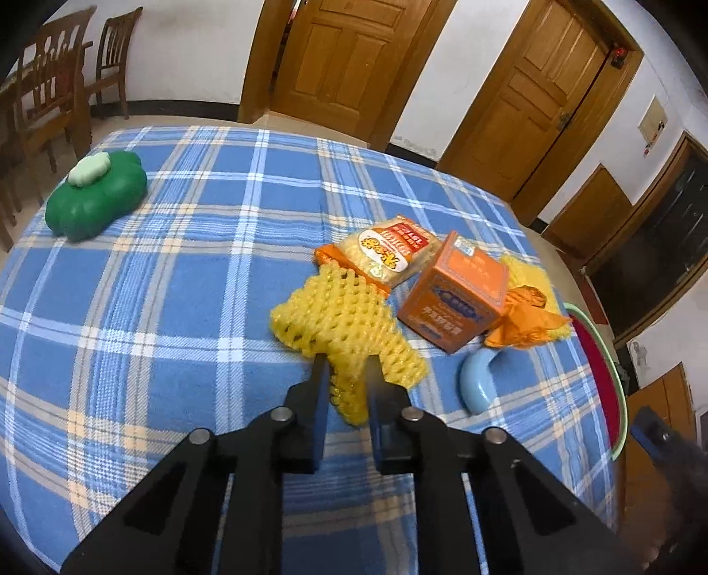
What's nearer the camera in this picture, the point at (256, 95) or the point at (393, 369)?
The point at (393, 369).
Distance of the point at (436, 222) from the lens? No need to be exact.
Approx. 10 in.
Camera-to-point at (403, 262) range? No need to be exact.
Approx. 6 in.
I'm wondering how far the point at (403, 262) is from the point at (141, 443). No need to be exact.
Approx. 7 in.
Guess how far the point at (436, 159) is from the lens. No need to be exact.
Approx. 62 in.
